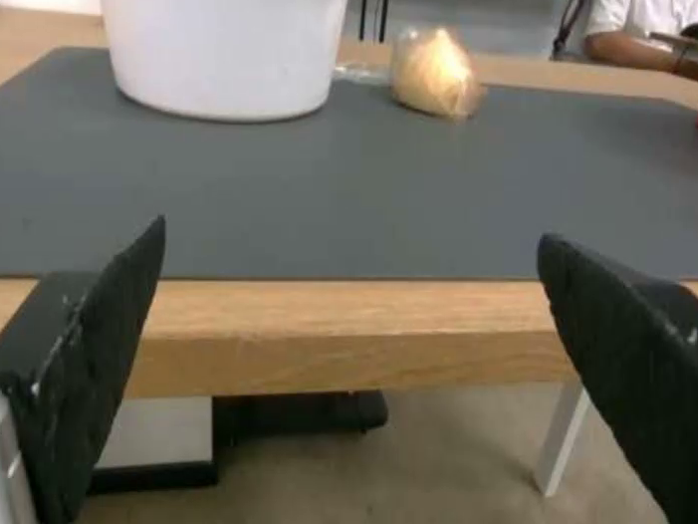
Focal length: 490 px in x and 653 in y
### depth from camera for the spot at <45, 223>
About 23.5 cm

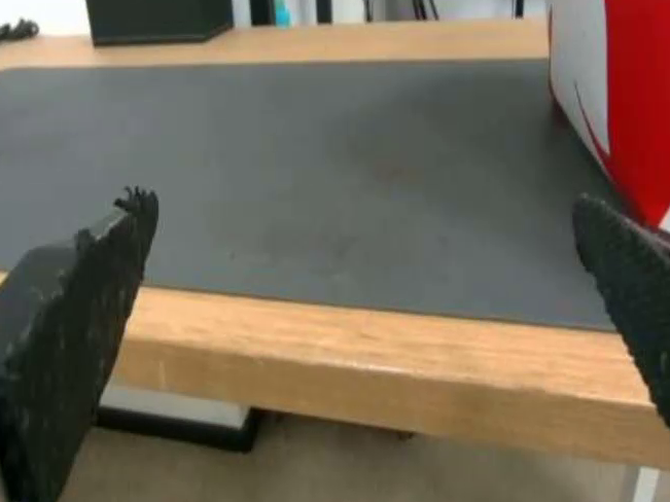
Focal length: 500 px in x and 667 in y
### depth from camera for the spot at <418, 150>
About 37.7 cm

